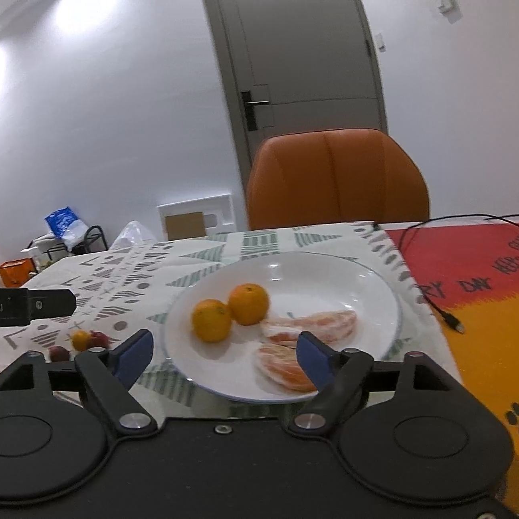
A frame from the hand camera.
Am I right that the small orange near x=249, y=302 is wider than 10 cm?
no
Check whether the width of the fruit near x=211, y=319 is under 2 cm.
no
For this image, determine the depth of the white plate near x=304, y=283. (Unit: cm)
31.7 cm
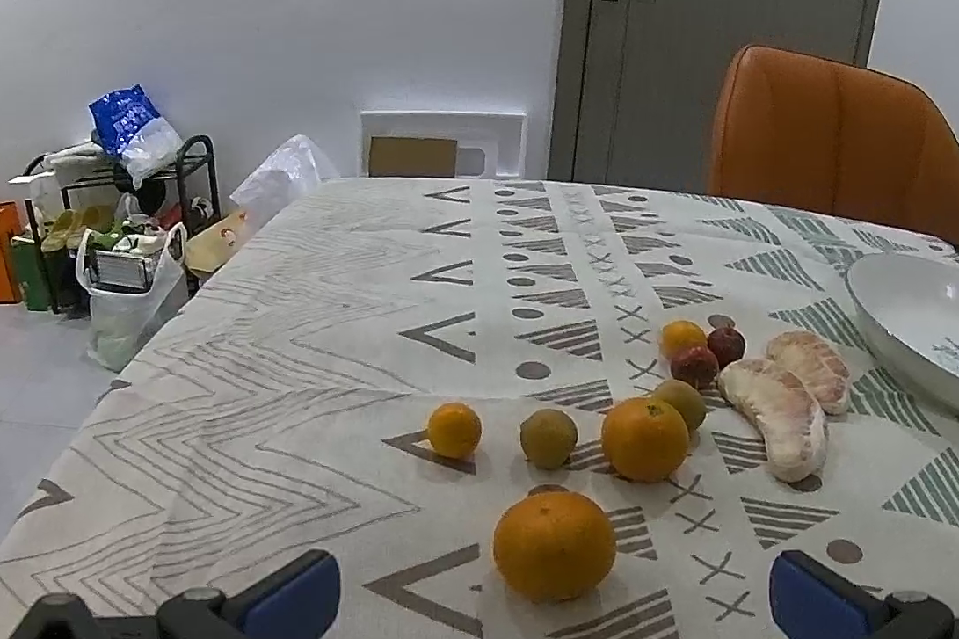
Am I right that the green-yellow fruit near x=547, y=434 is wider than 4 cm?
no
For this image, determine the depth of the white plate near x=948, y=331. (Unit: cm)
44.9 cm
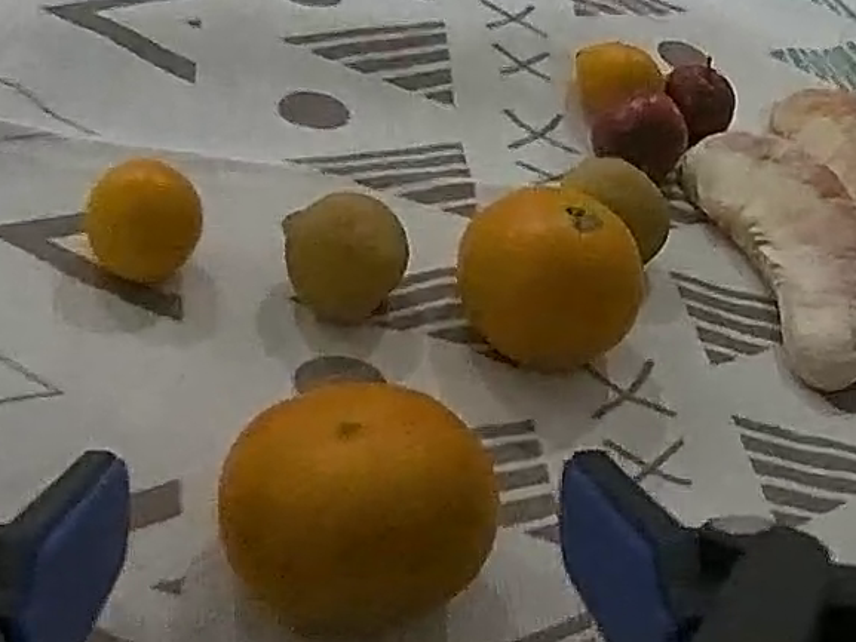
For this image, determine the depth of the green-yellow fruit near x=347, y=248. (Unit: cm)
22.4 cm
